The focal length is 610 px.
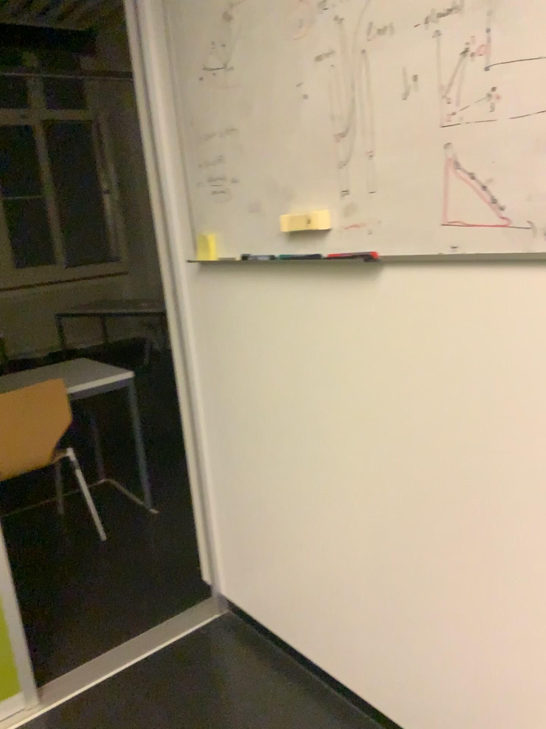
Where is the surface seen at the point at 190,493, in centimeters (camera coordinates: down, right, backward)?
(49, -29, -218)

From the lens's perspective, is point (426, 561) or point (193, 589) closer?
point (426, 561)

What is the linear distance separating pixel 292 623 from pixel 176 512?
4.00ft

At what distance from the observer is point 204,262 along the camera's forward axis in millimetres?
1834

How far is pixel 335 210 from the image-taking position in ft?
4.42

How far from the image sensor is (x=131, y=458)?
144 inches

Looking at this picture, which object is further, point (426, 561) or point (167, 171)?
point (167, 171)

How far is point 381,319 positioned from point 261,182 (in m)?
0.49

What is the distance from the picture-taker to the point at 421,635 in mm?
1454

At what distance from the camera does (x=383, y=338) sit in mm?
1343

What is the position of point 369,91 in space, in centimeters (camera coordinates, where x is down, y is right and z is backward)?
(-52, 19, -121)

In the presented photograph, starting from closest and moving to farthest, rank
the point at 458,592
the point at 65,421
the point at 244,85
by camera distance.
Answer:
the point at 458,592 < the point at 244,85 < the point at 65,421

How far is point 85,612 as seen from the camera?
2295 mm

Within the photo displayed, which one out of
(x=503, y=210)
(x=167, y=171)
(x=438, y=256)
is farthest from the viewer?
(x=167, y=171)

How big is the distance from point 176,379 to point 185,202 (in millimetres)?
600

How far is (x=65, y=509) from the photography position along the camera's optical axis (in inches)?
122

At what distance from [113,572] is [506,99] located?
2.29 meters

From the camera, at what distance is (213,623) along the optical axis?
2.16m

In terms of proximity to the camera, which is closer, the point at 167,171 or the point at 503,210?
the point at 503,210

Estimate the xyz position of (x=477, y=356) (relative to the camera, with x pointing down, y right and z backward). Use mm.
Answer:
(-1, 392, -1159)

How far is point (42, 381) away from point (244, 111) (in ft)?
5.66

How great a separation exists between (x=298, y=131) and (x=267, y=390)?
704 millimetres

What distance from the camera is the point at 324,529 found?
166 cm
